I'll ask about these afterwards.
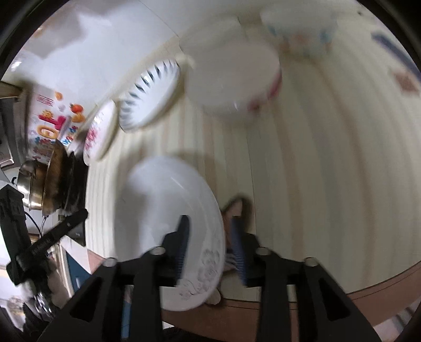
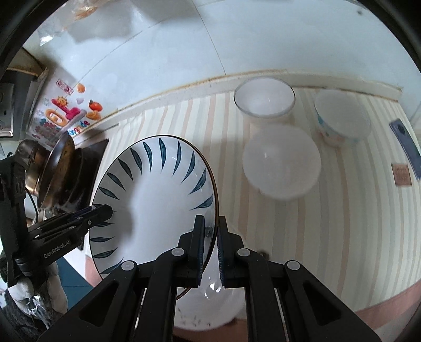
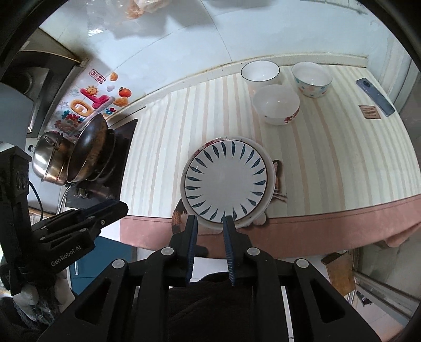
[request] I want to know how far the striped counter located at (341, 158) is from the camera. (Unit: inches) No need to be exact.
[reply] about 11 in
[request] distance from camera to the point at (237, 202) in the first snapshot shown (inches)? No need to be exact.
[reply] about 7 in
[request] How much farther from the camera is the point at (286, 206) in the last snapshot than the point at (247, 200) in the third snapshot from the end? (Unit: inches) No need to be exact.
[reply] 5 in
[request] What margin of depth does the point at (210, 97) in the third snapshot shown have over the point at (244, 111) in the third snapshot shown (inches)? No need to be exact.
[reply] about 3 in
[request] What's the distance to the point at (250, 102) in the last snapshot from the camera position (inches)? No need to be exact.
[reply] about 16 in
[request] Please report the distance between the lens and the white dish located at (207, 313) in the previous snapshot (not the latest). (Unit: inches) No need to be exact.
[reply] about 8 in
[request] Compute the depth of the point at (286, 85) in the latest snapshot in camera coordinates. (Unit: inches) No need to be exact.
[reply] about 15 in
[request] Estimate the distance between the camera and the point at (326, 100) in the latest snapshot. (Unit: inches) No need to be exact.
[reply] about 13 in
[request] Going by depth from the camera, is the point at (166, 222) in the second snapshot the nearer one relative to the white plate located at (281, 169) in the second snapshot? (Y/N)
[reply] Y
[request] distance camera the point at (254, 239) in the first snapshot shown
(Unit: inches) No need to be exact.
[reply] about 3 in
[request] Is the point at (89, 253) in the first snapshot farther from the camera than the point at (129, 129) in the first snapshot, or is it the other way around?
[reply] the point at (89, 253) in the first snapshot
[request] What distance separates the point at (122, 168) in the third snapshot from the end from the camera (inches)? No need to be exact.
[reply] about 12 in
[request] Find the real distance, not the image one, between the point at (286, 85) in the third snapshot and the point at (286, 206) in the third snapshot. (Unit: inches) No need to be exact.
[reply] about 14 in
